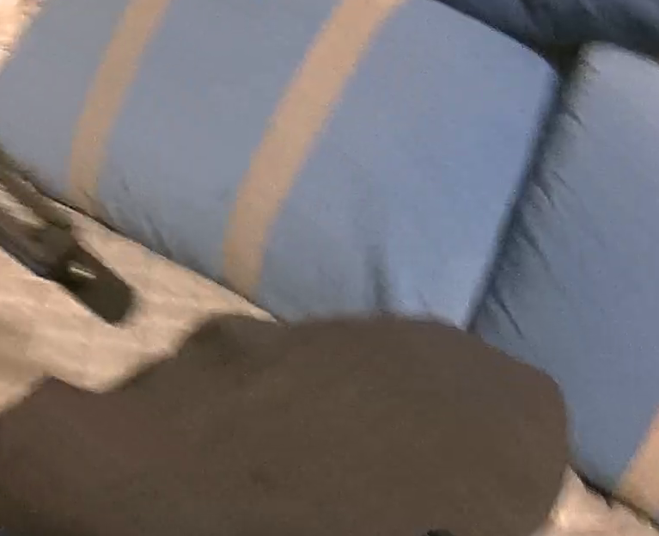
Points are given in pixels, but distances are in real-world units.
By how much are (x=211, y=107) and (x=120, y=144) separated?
10.4 cm

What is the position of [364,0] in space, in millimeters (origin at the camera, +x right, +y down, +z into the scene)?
(39, -244, 551)

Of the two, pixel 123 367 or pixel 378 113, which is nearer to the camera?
pixel 123 367

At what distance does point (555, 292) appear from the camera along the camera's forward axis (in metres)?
0.460

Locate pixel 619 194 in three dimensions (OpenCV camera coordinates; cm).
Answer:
(21.9, -6.2, 44.7)

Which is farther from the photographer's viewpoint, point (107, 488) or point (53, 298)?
point (53, 298)

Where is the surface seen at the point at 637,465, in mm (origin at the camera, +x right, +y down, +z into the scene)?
(227, 129, 410)

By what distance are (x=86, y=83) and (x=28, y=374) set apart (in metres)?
0.347

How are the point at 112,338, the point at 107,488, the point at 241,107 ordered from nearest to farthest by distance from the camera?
the point at 107,488 → the point at 112,338 → the point at 241,107

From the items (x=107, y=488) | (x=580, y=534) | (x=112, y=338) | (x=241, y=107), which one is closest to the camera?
(x=107, y=488)

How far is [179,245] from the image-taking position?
1.954 ft

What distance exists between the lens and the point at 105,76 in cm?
60.6

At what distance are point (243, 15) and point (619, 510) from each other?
52.4 centimetres

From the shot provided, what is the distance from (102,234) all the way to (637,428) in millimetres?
522

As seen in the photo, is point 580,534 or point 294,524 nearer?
point 294,524

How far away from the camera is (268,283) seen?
0.554 meters

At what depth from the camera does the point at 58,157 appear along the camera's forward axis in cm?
62.8

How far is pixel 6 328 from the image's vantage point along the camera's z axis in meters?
0.435

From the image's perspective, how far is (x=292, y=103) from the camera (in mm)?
541

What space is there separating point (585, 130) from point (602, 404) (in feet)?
0.677

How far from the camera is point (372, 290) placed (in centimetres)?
50.6

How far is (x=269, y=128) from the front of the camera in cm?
54.4

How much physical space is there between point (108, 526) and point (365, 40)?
445 mm
